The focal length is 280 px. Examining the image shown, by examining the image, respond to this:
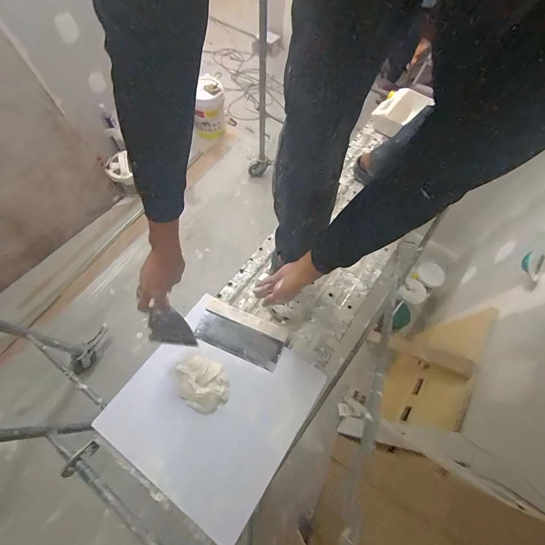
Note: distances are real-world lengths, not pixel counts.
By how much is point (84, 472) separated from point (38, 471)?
113.4 cm

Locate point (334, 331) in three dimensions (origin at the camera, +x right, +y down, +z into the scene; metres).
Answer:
(0.183, 0.173, 0.827)

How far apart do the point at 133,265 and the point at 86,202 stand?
1.895 ft

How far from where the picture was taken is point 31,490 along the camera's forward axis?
51.84 inches

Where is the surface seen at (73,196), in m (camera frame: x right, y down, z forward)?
(-1.324, -0.506, 1.865)

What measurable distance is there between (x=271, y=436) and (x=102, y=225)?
1870mm

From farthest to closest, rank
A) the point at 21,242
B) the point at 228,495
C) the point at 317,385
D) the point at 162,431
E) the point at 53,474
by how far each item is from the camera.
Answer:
the point at 21,242 > the point at 53,474 > the point at 317,385 > the point at 162,431 > the point at 228,495

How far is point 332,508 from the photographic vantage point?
120.5cm

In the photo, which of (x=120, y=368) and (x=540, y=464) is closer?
(x=540, y=464)

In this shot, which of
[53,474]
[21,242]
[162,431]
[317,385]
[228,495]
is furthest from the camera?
[21,242]

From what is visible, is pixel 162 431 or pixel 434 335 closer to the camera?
pixel 162 431

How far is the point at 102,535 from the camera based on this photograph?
130.7cm

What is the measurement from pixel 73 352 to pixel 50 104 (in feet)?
4.522

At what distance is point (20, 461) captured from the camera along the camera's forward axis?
1369 mm

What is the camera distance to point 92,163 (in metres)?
1.934

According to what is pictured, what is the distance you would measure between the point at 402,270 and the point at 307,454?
45.54 inches

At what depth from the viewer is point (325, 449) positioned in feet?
4.760

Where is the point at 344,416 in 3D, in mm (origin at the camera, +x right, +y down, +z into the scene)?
(392, 783, 1529)

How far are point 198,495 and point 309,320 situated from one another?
1.593 feet

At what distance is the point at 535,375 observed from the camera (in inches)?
33.06

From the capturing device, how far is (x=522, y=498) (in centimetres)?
64.6

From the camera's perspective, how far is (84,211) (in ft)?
6.408

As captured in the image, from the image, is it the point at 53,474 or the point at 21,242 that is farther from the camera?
the point at 21,242
